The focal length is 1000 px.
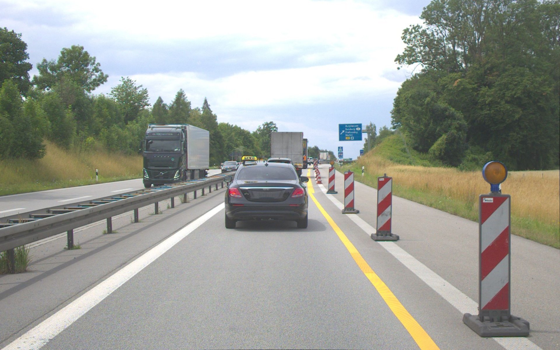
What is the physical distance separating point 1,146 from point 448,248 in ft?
175

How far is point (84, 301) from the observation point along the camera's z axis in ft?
35.3

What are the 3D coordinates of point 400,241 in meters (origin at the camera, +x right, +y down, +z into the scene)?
(2.31, 1.32, 18.92)

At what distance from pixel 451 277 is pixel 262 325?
459cm

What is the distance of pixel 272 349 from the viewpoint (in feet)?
26.6

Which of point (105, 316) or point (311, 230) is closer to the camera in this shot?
point (105, 316)

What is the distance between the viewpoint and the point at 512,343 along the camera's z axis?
333 inches

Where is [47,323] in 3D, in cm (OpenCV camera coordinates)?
(-213, 140, 925)

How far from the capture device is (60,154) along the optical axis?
78.8 metres

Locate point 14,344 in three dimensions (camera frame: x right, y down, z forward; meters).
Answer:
(-2.19, 1.43, 8.27)

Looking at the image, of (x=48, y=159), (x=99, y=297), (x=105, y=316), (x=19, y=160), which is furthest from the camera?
(x=48, y=159)

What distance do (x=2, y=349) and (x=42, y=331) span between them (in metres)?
0.91

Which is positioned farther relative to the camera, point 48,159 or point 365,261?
point 48,159

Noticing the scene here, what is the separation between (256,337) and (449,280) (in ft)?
15.5

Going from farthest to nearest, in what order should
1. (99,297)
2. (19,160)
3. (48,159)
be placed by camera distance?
1. (48,159)
2. (19,160)
3. (99,297)

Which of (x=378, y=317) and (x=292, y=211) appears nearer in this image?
(x=378, y=317)

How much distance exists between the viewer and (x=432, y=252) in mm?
16674

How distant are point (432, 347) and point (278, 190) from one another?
41.2 feet

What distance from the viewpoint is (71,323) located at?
9.35 m

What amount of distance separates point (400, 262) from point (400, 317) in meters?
5.33

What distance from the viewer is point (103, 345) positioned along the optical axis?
8.18 m

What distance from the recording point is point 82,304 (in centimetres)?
1063

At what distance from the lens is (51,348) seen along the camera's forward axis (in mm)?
8112
